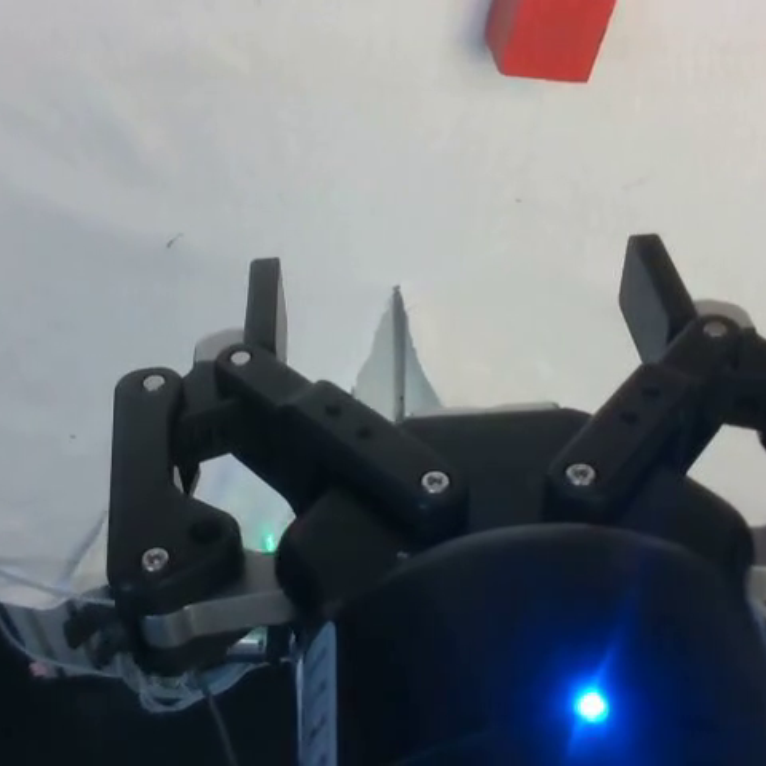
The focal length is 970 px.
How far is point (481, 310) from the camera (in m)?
0.694
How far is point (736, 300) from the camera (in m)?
0.703
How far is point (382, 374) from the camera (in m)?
0.725
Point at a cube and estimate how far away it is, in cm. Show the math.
Pixel: (551, 35)
Edges: (482, 41), (602, 41)
Span in the image = 602 - 482 = 120 px
Actual span ~ 6.6 cm
Distance = focal length * actual span / span in the image = 970 * 6.6 / 120 = 53.4 cm
